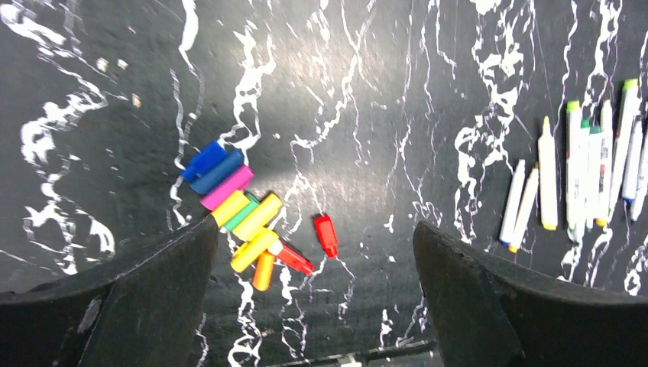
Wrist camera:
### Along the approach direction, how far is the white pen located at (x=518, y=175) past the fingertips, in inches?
4.9 inches.

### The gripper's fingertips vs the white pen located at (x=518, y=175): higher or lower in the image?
Lower.

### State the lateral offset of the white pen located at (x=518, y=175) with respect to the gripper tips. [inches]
Right by 7.4 inches.

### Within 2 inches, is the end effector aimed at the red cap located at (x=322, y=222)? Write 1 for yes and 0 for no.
0

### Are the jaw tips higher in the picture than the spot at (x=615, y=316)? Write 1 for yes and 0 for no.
1.

